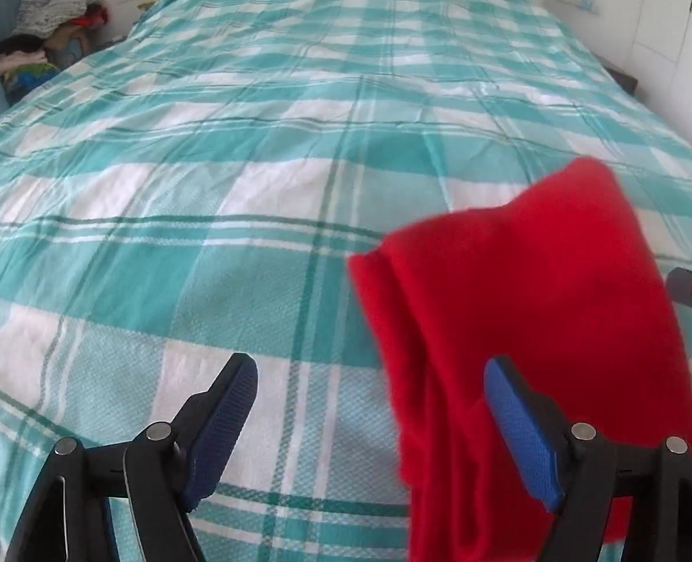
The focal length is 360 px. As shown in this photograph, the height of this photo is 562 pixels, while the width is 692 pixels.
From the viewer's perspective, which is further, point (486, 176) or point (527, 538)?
point (486, 176)

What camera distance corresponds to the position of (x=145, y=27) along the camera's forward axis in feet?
3.084

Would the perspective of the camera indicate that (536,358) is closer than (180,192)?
Yes

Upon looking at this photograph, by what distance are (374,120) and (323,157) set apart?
0.327 ft

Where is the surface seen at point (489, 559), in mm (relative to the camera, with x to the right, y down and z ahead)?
(50, 105, 94)

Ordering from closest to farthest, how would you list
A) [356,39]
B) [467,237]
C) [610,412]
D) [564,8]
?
[610,412]
[467,237]
[356,39]
[564,8]

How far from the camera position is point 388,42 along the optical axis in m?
0.688

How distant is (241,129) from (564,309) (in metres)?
0.335

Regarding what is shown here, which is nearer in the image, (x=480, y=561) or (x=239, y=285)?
(x=480, y=561)

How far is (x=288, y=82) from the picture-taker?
1.500 ft

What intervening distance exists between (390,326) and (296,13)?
42.77 inches

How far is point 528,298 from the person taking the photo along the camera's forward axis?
0.584ft

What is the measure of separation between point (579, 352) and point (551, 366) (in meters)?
0.023

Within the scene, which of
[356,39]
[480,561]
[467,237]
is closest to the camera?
[480,561]

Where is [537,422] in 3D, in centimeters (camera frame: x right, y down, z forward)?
(4.5, 3.5, 7.2)

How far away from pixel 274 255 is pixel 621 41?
2.052 m

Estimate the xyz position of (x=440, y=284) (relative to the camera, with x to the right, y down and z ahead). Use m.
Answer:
(0.049, 0.002, 0.181)

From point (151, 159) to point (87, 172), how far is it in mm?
88

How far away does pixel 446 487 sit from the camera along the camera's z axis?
0.417 ft

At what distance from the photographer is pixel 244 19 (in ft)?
2.779

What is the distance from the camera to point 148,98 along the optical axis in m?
0.443

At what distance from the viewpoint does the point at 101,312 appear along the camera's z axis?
0.196 meters

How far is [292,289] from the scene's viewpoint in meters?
0.208
